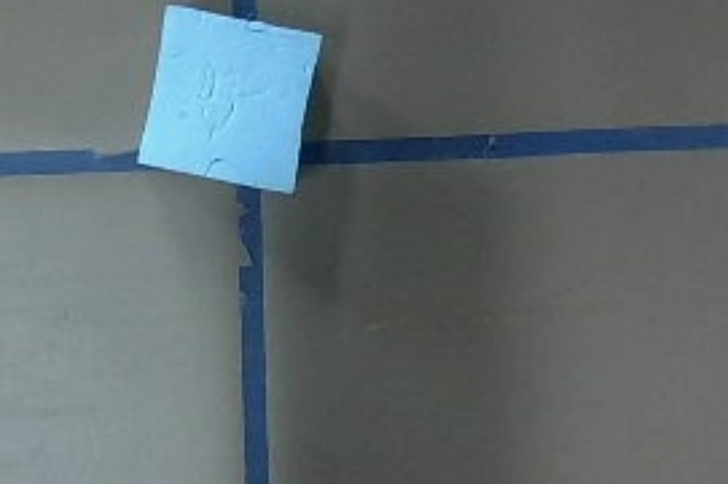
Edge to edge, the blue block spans two inches.
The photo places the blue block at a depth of eighteen inches.
